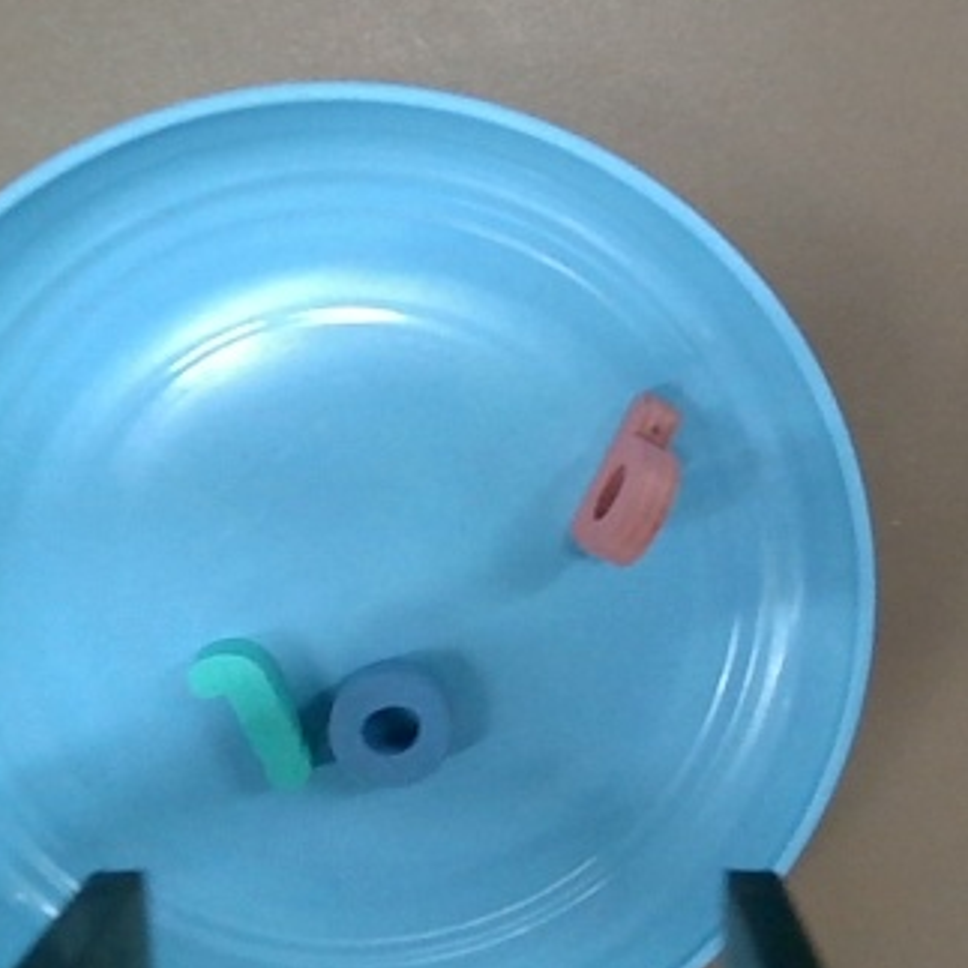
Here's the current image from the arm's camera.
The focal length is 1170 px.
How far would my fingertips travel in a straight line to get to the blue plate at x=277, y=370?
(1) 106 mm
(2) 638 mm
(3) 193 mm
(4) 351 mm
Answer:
1
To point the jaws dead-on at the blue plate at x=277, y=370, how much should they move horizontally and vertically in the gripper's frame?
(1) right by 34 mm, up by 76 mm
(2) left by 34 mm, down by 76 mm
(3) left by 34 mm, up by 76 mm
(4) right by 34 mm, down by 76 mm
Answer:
3
